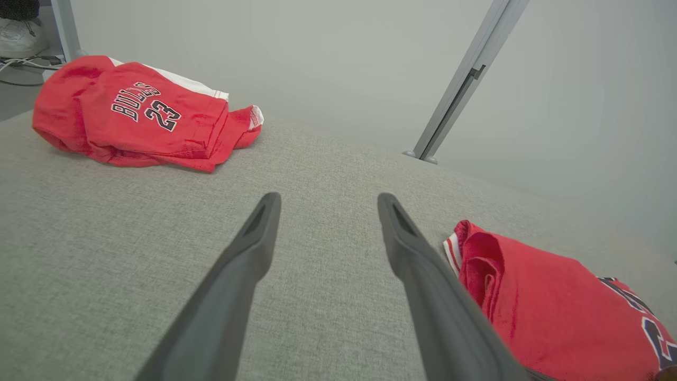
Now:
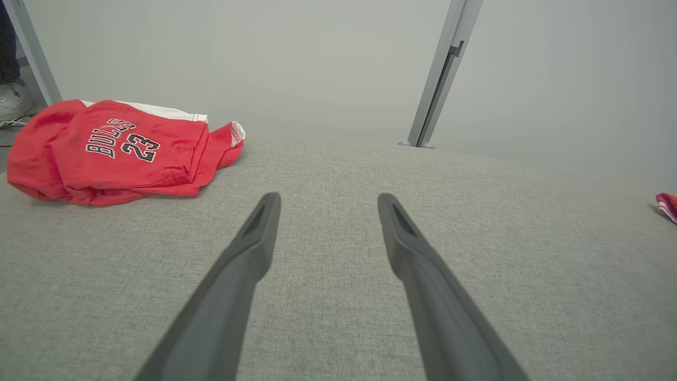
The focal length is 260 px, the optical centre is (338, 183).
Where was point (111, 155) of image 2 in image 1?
[134, 118]
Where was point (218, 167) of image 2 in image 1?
[234, 147]
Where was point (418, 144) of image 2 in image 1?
[422, 156]
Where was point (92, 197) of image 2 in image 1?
[112, 155]
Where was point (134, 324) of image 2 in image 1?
[143, 284]
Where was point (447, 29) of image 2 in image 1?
[473, 50]
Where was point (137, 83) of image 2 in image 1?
[159, 46]
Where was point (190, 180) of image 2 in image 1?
[207, 155]
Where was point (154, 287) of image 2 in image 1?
[164, 252]
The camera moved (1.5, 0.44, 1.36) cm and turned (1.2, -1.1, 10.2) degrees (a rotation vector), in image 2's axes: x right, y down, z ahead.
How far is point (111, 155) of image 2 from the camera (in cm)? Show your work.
Match in image 1: (134, 118)
Lens distortion: too large to triangulate
Estimated depth ≈ 25.4 cm
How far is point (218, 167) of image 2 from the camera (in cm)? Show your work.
Match in image 1: (234, 147)
Lens distortion: small
Corrected for the turn = (234, 147) rotated by (-1.2, 1.1, -10.2) degrees = (236, 171)
Disparity in x = 236 - 218 = 18 px
Pixels from centre = 236 - 338 = -102 px
Depth = (focal length · move right - pixels from centre · move ahead) / disparity = (260 · 1.5 - (-102) · 1.36) / 18 = (390 - (-138.72)) / 18 = 528.72 / 18 = 29.4 cm
